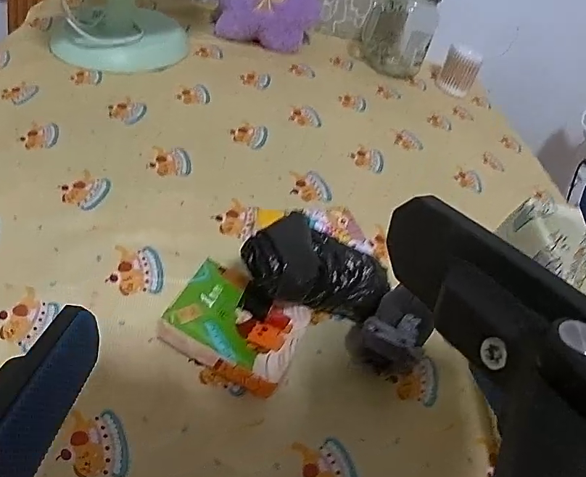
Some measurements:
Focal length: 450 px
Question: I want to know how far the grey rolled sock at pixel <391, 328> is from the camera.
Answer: I'd estimate 242 mm.

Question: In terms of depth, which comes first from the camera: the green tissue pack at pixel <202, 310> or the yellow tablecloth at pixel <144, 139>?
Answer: Closer: the green tissue pack

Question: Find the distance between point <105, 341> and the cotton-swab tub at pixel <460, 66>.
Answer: Looks like 590 mm.

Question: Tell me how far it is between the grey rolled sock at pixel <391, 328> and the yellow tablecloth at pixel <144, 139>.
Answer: 255 mm or so.

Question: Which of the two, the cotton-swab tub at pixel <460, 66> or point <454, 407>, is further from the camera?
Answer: The cotton-swab tub at pixel <460, 66> is more distant.

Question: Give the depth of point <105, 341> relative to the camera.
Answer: Its depth is about 231 mm.

